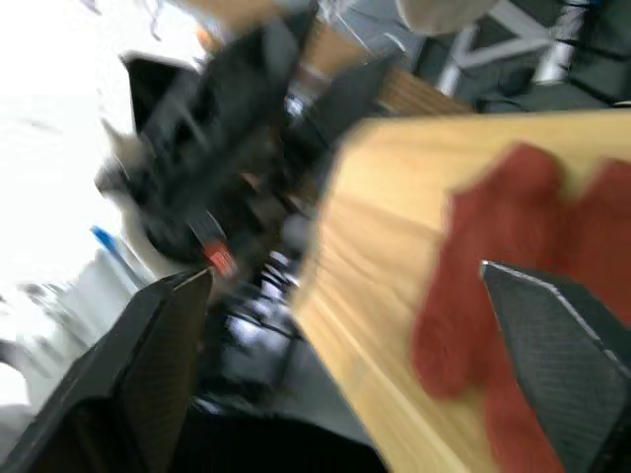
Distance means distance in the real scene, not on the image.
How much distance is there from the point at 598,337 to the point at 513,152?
0.27 meters

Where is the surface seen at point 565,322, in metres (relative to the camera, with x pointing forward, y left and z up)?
(0.068, -0.044, -0.016)

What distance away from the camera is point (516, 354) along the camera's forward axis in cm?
8.6

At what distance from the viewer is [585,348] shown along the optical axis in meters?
0.06

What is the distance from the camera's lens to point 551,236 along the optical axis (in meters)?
0.26

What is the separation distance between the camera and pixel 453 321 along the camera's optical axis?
303 mm

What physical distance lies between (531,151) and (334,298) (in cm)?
32.1

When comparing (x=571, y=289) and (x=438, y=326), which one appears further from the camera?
(x=438, y=326)

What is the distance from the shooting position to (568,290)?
0.241 feet

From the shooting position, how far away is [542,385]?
0.248 feet

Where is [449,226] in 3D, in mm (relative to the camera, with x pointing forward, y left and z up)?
(338, -116, 8)

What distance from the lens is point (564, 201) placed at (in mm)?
258

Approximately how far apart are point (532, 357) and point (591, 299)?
17mm

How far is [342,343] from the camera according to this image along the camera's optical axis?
19.05 inches

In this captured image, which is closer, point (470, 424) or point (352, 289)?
point (470, 424)

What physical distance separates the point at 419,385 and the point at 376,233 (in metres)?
0.20

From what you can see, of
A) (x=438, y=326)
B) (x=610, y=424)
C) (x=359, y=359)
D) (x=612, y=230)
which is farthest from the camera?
(x=359, y=359)

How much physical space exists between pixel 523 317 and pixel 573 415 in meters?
0.02

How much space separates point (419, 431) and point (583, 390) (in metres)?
0.30

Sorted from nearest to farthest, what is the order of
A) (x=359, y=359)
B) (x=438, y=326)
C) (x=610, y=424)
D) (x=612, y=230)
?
(x=610, y=424)
(x=612, y=230)
(x=438, y=326)
(x=359, y=359)

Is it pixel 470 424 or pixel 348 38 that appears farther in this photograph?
pixel 348 38

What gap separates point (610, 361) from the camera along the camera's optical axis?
60 mm

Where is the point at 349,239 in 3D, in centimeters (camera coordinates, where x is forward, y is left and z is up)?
(54.7, -4.7, -0.7)
